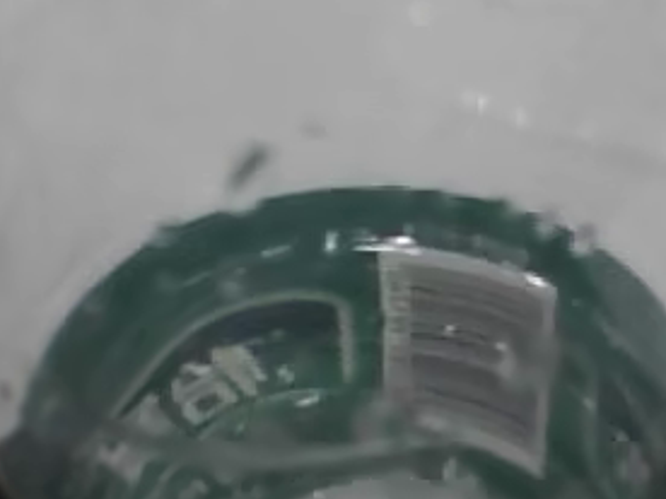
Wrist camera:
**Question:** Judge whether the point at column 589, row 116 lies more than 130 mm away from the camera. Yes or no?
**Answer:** Yes.

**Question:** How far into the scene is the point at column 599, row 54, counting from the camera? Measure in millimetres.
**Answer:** 285 mm.

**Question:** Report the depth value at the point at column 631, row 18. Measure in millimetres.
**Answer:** 295 mm.

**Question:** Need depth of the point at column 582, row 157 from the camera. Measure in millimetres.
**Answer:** 257 mm.

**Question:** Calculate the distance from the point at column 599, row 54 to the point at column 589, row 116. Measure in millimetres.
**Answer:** 26 mm.

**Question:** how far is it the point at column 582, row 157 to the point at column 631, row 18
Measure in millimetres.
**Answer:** 58 mm.

